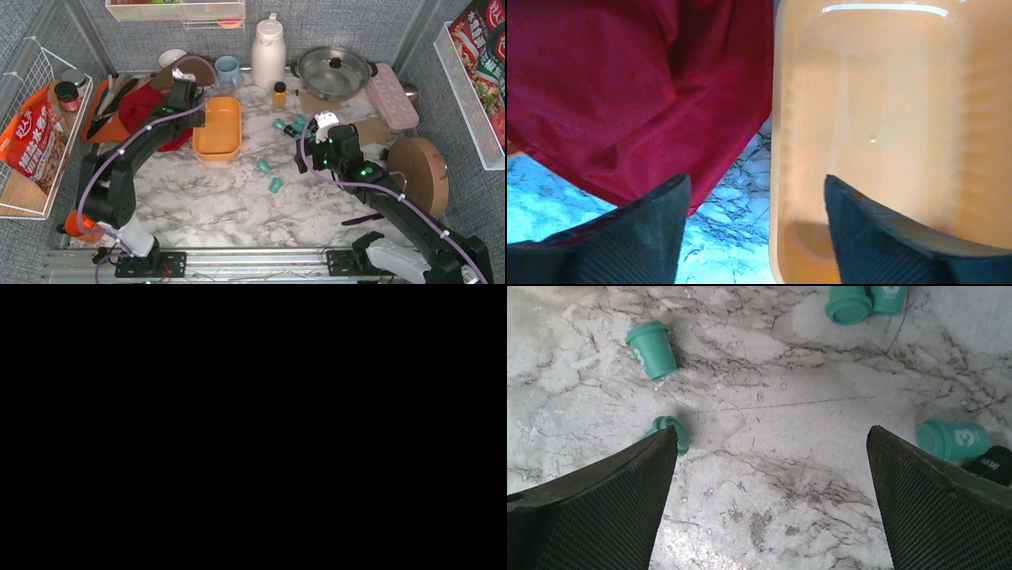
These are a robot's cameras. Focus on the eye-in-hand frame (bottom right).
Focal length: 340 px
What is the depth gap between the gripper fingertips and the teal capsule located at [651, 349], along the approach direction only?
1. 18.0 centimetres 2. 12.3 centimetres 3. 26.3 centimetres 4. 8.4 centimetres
2
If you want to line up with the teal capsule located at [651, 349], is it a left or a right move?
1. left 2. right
1
